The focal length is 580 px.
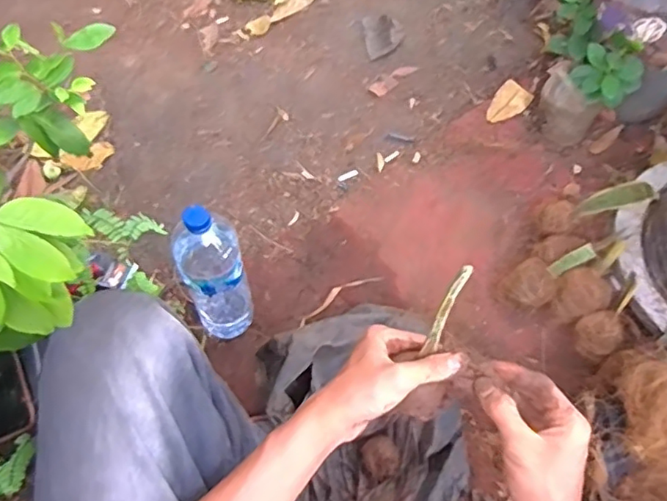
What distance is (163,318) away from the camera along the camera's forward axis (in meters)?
0.47

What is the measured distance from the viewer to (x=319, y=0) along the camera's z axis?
48.62 inches

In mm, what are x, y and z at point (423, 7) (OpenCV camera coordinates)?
(188, -511, 1216)

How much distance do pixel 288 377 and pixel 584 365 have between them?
1.412 feet

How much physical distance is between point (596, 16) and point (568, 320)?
0.48 meters

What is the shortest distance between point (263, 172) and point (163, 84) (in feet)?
0.96

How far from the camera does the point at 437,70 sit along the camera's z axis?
1.14m

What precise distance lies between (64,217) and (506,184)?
79.2cm

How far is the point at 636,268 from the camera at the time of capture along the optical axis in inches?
32.24

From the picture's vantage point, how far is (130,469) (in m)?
0.44

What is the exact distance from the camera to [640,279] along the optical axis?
814 mm

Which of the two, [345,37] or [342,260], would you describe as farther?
[345,37]

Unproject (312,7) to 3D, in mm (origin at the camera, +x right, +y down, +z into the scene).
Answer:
(-44, -517, 1230)

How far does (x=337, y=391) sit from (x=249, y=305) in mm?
400

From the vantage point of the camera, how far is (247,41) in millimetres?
1210

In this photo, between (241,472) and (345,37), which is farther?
(345,37)

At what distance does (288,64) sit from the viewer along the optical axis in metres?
1.16

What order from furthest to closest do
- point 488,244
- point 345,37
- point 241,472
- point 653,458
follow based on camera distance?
point 345,37 → point 488,244 → point 653,458 → point 241,472

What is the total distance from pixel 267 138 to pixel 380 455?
595 millimetres

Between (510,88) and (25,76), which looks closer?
(25,76)

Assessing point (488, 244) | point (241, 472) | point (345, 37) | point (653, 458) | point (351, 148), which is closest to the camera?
point (241, 472)

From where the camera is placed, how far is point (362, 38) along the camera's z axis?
3.849 ft

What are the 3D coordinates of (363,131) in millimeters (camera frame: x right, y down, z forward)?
(56, -222, 1087)
